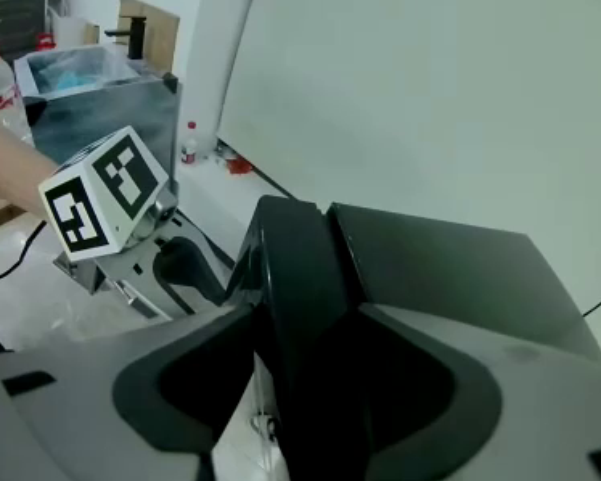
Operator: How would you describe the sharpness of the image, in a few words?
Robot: Somewhat soft and slightly blurry.
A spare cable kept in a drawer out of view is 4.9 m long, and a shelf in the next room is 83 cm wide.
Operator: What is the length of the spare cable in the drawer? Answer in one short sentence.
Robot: The spare cable is 4.9 m long.
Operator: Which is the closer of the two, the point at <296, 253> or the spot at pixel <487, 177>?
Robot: The point at <296, 253>
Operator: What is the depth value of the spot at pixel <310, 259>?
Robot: Approximately 124 mm
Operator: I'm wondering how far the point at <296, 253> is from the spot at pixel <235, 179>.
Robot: Approximately 1085 mm
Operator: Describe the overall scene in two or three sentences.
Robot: Two pale gripper fingers with dark inner parts reach in from the bottom toward a dark, boxy object in front of a pale wall. On the left, a bare arm is next to a white block with black square markers. Behind it are a basin with a black faucet and a small bottle near the wall.
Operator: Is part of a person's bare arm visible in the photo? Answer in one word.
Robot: Yes
